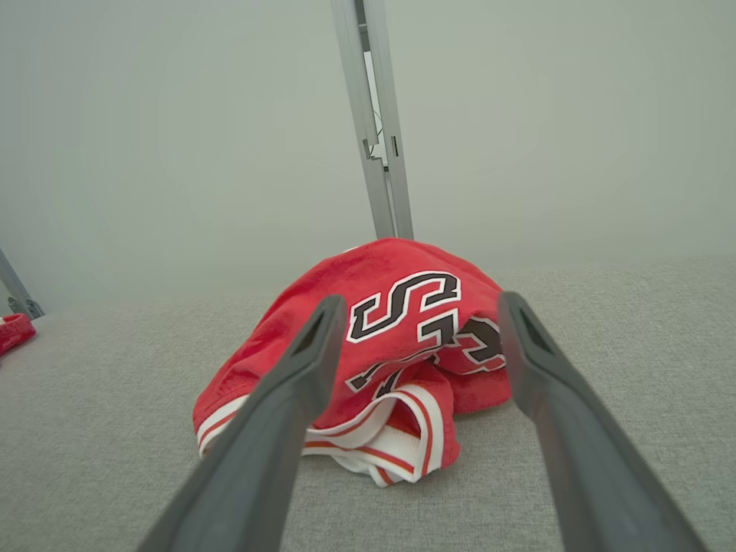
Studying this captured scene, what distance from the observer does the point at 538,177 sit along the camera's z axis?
649mm

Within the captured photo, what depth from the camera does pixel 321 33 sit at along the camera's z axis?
2.070 ft

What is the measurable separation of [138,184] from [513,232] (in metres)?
0.780

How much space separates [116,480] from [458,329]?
0.256 meters

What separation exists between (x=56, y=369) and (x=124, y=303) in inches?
6.17

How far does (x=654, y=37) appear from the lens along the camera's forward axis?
1.706 ft

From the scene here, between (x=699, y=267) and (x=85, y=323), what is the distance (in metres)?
0.752

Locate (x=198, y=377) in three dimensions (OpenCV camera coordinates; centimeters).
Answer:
(-14.9, 9.0, 35.1)

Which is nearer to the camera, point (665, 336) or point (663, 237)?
point (665, 336)

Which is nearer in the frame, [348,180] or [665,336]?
[665,336]

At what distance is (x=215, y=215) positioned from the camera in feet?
2.729

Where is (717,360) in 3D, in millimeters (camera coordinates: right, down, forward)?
(260, 63, 251)

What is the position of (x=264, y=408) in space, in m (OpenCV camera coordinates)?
(-0.020, 0.026, 0.076)

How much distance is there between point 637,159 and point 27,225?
1.323 metres

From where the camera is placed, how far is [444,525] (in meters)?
0.196

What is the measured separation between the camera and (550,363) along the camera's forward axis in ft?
0.257

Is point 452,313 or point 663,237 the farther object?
point 663,237

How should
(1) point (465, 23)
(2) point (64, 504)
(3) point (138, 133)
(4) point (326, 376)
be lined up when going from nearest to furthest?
1. (4) point (326, 376)
2. (2) point (64, 504)
3. (1) point (465, 23)
4. (3) point (138, 133)

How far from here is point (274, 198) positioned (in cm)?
78.4

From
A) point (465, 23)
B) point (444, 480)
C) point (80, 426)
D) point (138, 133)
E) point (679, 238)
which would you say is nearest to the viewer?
point (444, 480)

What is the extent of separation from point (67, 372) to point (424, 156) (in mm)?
585

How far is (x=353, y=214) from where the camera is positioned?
76.1cm

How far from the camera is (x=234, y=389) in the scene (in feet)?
0.815
